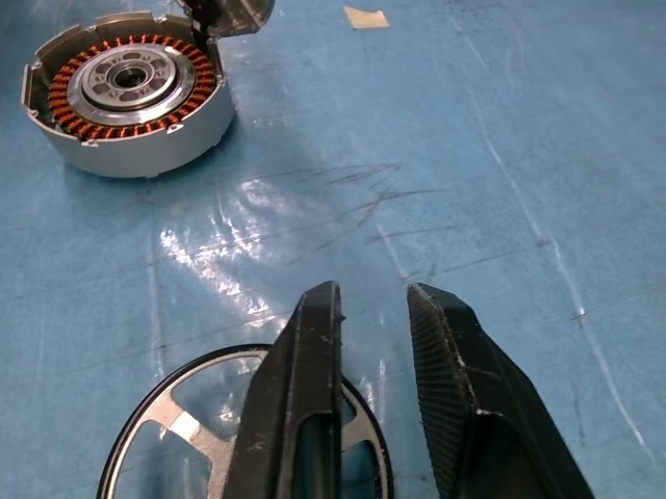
[request] between the small pale scrap at (x=366, y=18) and the spot at pixel (x=460, y=464) which is further from camera
[reply] The small pale scrap at (x=366, y=18).
[request] between the spot at pixel (x=323, y=188) and the spot at pixel (x=419, y=297) which is further from camera
[reply] The spot at pixel (x=323, y=188).
[request] between the spot at pixel (x=472, y=78) and the spot at pixel (x=170, y=250) which is further from camera
[reply] The spot at pixel (x=472, y=78).
[request] So how far is the spot at pixel (x=419, y=297) from the small pale scrap at (x=366, y=18) (centimeters)? No need to be exact.
[reply] 24 cm.
[request] I want to know how far the spot at pixel (x=201, y=267) is from the camera. In centimeters, please. No need to be exact.
[reply] 18 cm.
[request] Can you tell how far the spot at pixel (x=239, y=320) is from the camera (centimeters)? No need to be exact.
[reply] 17 cm.
[request] Report the point-to-point distance between the spot at pixel (x=460, y=464) and the spot at pixel (x=472, y=78). In centimeters, please. No need to be exact.
[reply] 24 cm.
